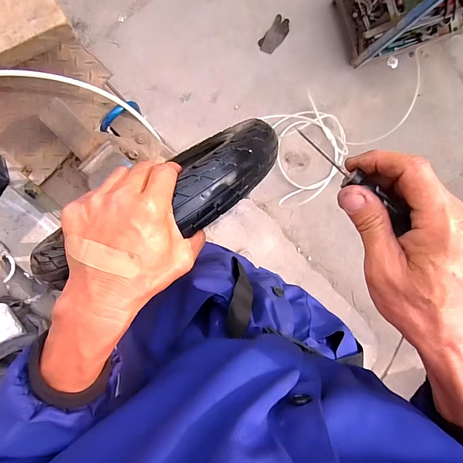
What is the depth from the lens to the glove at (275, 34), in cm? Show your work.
Edge pixels: (286, 18), (262, 52)
True span parallel to the image plane ≈ 18.9 cm
Span in the image = sqrt((286 - 262)^2 + (52 - 18)^2) = 42 px
Focal length ≈ 330 px
Depth = focal length * true span / span in the image = 330 * 18.9 / 42 = 148.5 cm
